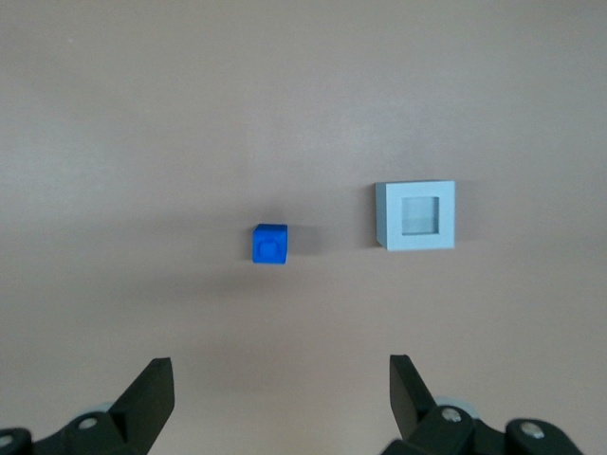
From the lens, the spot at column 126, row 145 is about 21.7 inches away.
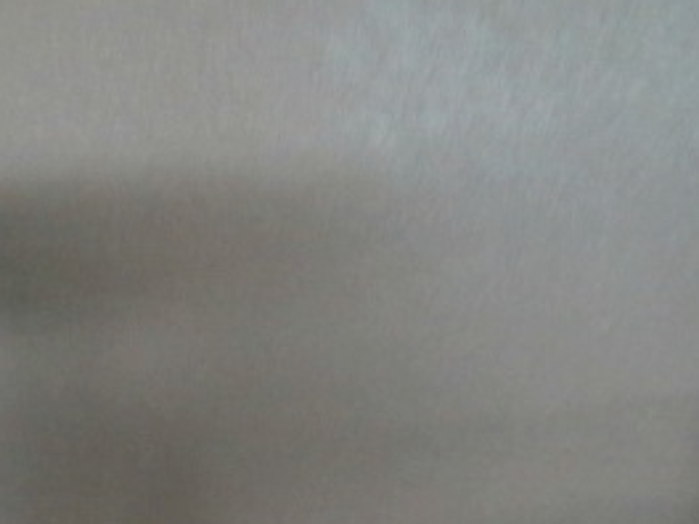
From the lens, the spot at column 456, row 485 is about 9.3 inches away.
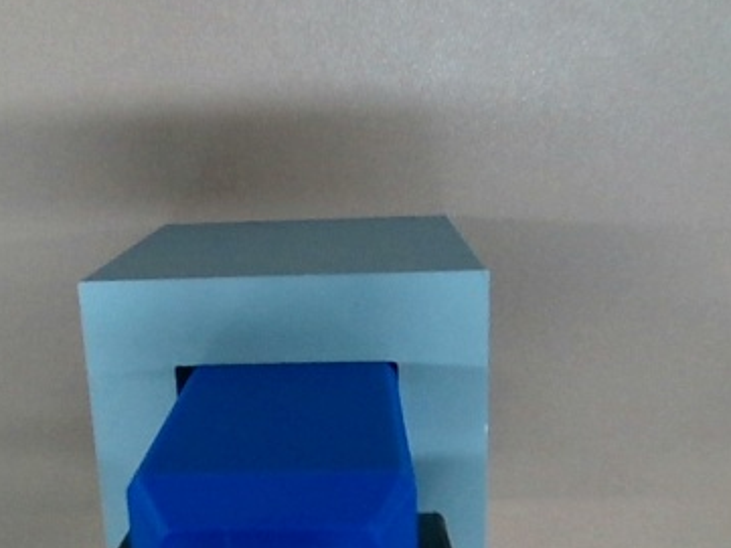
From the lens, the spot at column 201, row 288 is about 6.7 inches away.
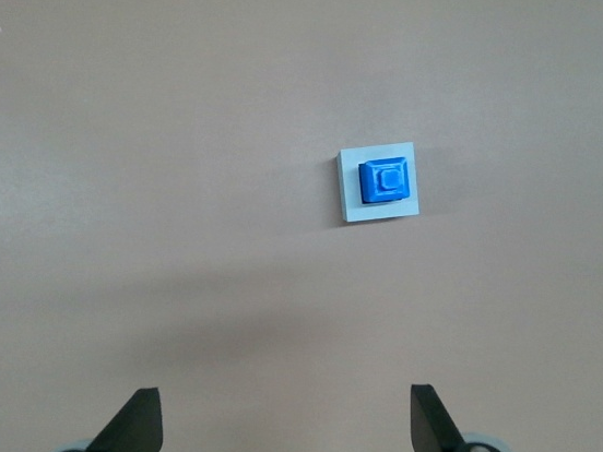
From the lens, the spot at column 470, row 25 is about 23.1 inches away.
